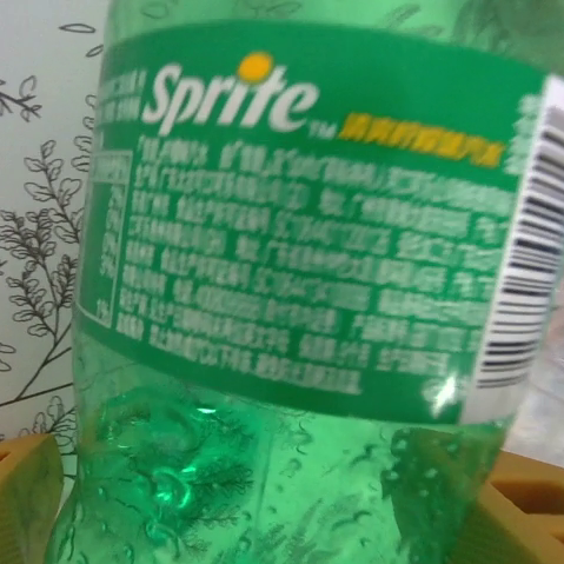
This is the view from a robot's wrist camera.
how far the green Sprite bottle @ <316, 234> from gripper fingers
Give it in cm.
5.7 cm.
